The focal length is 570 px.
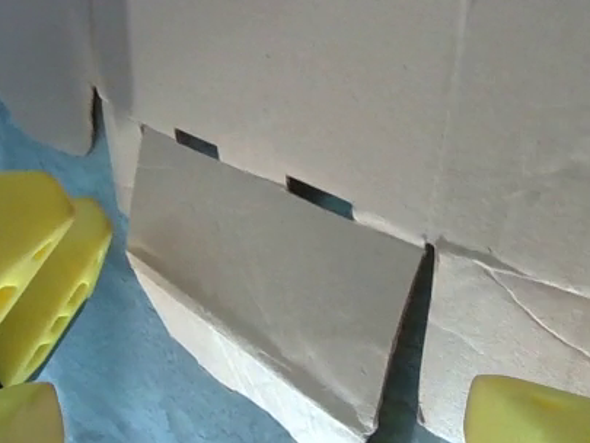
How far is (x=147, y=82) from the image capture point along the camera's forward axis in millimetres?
182

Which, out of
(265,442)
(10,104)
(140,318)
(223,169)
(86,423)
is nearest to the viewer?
(223,169)

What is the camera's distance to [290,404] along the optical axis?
0.160m

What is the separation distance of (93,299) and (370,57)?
0.630 ft

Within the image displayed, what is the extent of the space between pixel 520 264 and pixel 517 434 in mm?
35

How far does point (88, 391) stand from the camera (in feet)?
0.974

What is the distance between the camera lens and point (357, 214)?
132mm

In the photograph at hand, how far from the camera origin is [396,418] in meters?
0.140

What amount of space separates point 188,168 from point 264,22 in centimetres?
5.7

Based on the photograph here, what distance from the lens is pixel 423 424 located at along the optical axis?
0.440 feet

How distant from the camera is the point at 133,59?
0.185m

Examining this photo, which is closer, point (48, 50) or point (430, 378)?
point (430, 378)

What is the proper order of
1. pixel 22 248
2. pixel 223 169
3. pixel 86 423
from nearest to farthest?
pixel 22 248, pixel 223 169, pixel 86 423

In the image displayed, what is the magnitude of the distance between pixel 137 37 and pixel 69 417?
247 millimetres

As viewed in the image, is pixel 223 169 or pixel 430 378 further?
pixel 223 169

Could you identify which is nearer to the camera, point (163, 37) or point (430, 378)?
point (430, 378)

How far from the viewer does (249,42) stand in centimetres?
14.3

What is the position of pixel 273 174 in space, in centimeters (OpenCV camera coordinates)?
(-0.6, -1.3, 14.9)

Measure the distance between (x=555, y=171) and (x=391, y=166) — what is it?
0.034m

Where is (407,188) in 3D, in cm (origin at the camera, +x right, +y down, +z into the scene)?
(2.3, -0.7, 12.0)

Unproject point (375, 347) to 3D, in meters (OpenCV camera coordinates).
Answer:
(0.019, 0.029, 0.136)

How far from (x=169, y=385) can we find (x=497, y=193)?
6.39 inches

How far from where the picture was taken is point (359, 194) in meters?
0.130
